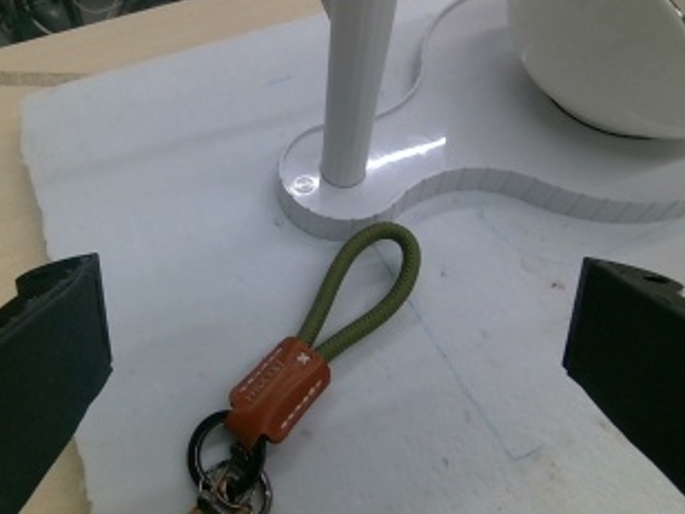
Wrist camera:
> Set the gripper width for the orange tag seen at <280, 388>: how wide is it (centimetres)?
2.2 cm
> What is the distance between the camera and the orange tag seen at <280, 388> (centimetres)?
16.6 cm
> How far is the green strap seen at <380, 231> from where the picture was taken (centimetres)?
19.9 cm
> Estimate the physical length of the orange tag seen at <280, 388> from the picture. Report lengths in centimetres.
3.9 cm
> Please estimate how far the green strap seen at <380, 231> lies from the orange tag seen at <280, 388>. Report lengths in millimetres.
76 mm
